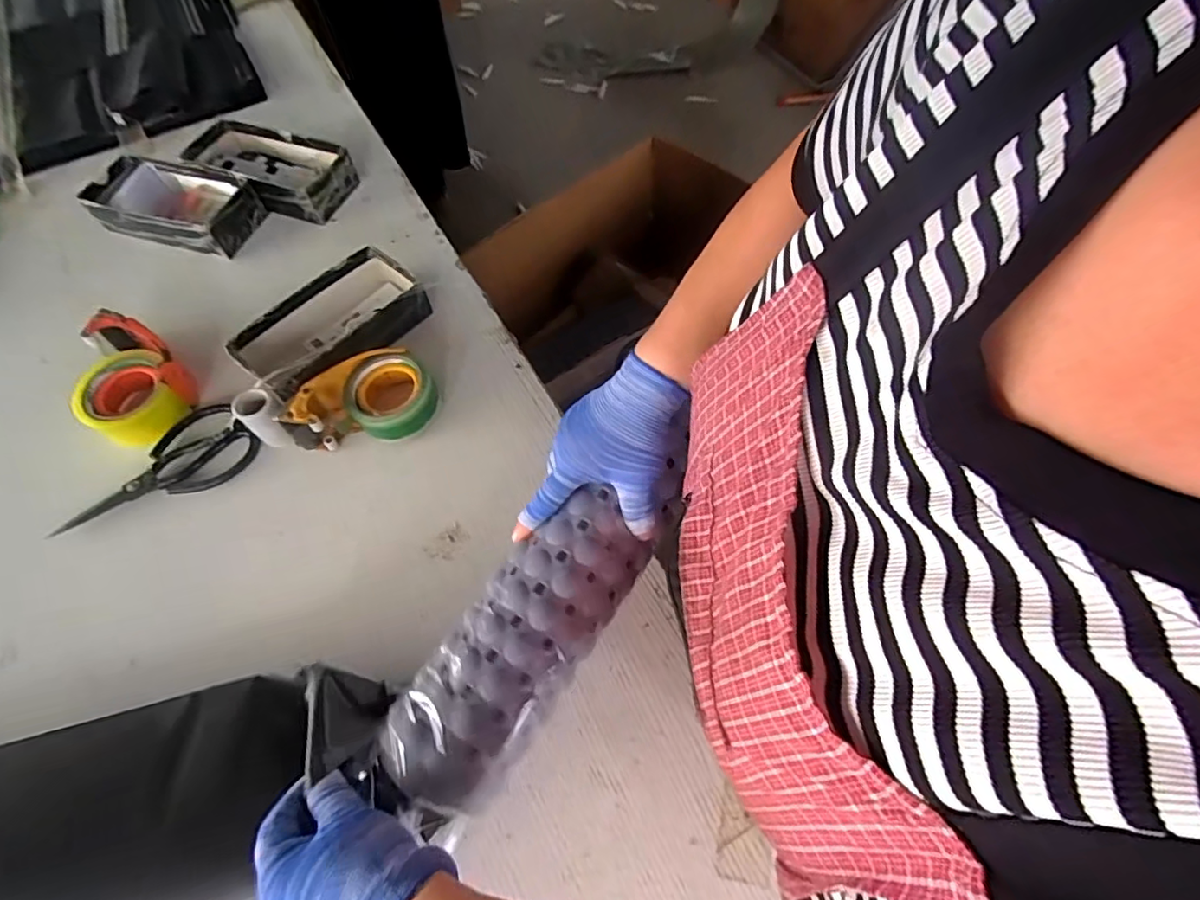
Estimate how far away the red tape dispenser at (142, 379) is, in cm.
65.5
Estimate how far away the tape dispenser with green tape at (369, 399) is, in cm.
63.8
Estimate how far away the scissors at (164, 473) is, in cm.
61.5
